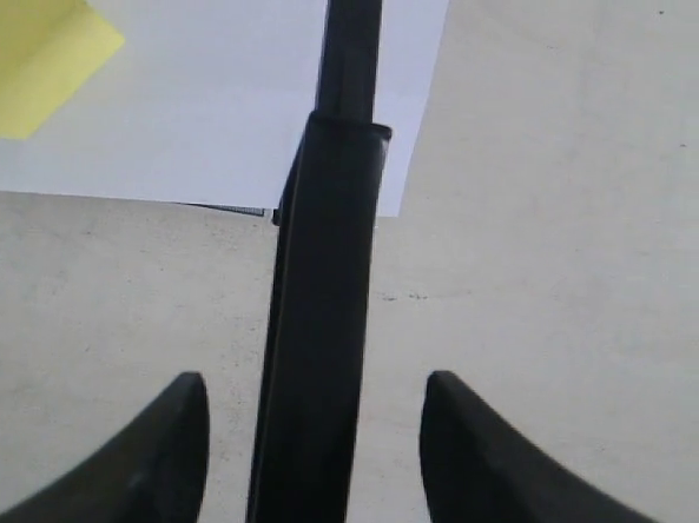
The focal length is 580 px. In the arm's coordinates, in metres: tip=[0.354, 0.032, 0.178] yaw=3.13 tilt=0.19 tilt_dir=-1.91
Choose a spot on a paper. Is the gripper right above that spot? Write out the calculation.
Paper: pixel (19, 55)
Spot straight below the gripper: (317, 412)
Gap right in the picture ≈ -0.090 m
Gap up in the picture ≈ 0.080 m
Picture right, in the arm's axes = (cos(yaw), sin(yaw)) = (cos(3.13), sin(3.13)) = (-1.000, 0.012)
Picture up, in the arm's axes = (-sin(yaw), cos(yaw)) = (-0.012, -1.000)
Move = gap right × picture right + gap up × picture up = -0.090 × (-1.000, 0.012) + 0.080 × (-0.012, -1.000) = (0.089, -0.081) m
Goal = tip + move = (0.354, 0.032) + (0.089, -0.081) = (0.443, -0.049) m
Distance to move = √(0.089² + (-0.081)²) = 0.120 m
Lined up (within 0.02 m)? 0.120 ≥ 0.02, so no
